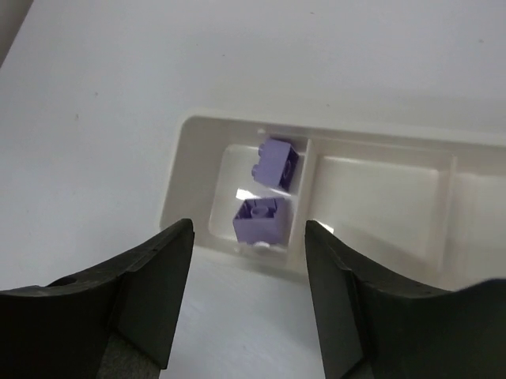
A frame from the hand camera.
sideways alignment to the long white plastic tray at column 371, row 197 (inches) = 3.3 right
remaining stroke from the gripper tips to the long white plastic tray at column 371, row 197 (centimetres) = 5.4
